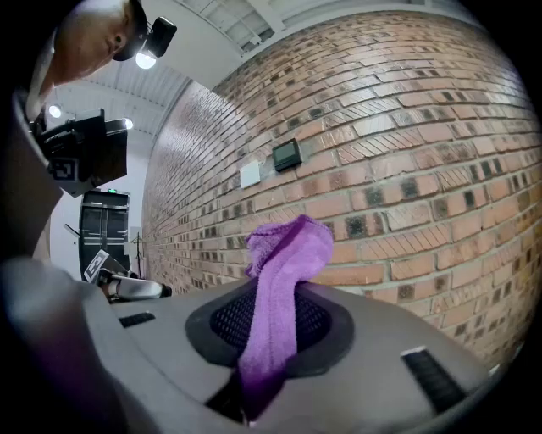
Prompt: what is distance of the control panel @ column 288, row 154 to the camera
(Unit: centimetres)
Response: 37.5 cm

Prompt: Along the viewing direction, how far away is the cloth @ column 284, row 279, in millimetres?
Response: 84 mm

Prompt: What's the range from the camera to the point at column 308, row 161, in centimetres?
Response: 35.0 cm

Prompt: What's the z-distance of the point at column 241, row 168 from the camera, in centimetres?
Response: 49.6 cm

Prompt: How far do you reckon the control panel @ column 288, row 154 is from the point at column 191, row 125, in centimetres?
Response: 122.0 cm

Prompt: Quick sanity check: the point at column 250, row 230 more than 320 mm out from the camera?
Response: Yes

